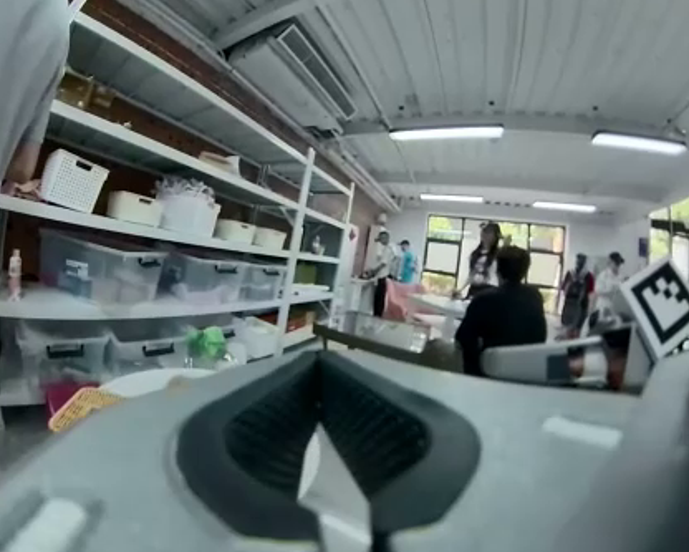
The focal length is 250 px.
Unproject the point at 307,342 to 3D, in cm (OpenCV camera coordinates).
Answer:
(-40.1, 74.4, 278.0)

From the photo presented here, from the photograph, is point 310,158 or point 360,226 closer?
point 310,158

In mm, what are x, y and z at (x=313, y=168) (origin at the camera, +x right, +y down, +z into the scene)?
(-265, -975, 2117)

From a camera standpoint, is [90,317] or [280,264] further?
[280,264]

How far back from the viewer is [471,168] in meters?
3.680

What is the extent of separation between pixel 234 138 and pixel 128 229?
3.891ft

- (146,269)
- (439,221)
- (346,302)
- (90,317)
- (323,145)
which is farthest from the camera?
(439,221)

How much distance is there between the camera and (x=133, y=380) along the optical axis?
486 millimetres

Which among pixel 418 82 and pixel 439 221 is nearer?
pixel 418 82

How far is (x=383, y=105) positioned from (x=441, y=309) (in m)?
2.222

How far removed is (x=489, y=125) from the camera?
1998 mm

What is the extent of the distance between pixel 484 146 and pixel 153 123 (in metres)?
3.756

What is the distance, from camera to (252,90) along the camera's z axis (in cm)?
177.3

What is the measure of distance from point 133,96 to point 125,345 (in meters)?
1.530

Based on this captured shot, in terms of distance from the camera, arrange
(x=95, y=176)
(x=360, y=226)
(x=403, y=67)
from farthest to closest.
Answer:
(x=360, y=226) → (x=403, y=67) → (x=95, y=176)

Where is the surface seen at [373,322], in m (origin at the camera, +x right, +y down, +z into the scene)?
(0.192, 0.307, 1.687)

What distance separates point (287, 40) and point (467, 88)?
1.751 m

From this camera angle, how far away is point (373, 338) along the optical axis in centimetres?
131.9

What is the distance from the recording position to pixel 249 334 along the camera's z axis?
174.5 centimetres

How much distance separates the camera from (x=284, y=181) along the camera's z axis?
263.1 centimetres

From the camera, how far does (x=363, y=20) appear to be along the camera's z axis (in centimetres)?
131.6

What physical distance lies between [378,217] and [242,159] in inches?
151.37

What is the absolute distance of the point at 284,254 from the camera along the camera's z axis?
1980 mm
